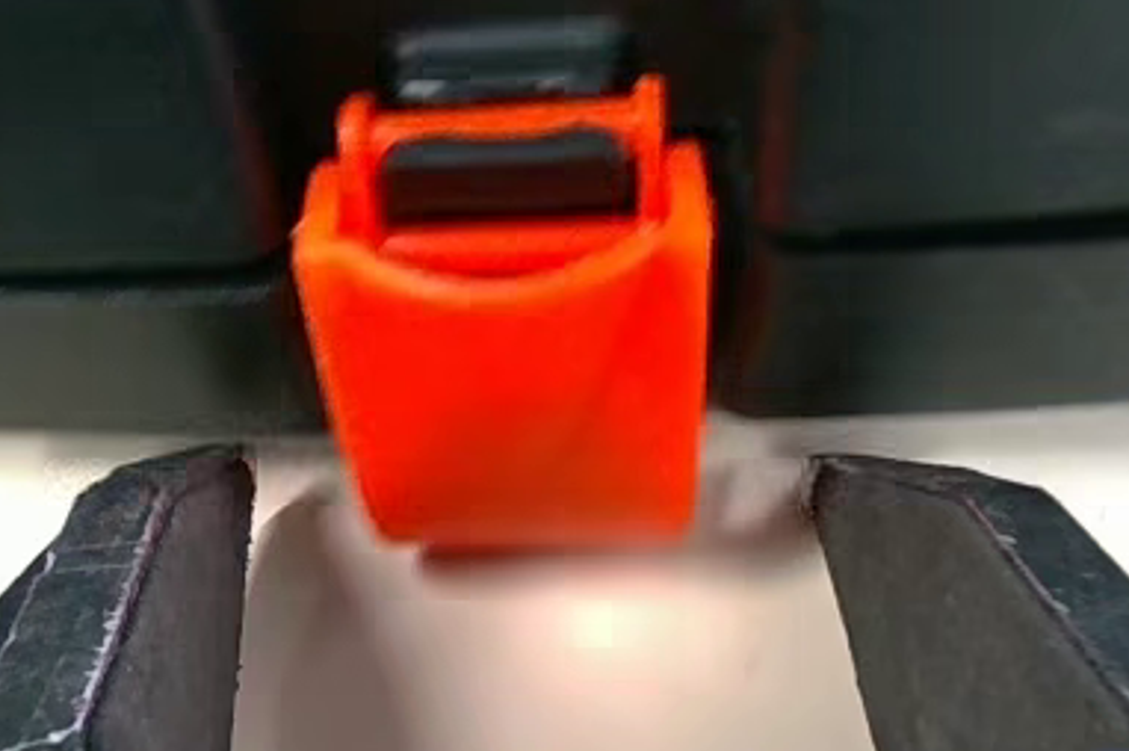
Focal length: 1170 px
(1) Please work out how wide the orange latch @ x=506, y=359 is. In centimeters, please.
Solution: The orange latch @ x=506, y=359 is approximately 2.7 centimeters in width.
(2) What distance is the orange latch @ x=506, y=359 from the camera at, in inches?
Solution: The orange latch @ x=506, y=359 appears at a camera distance of 3.2 inches.
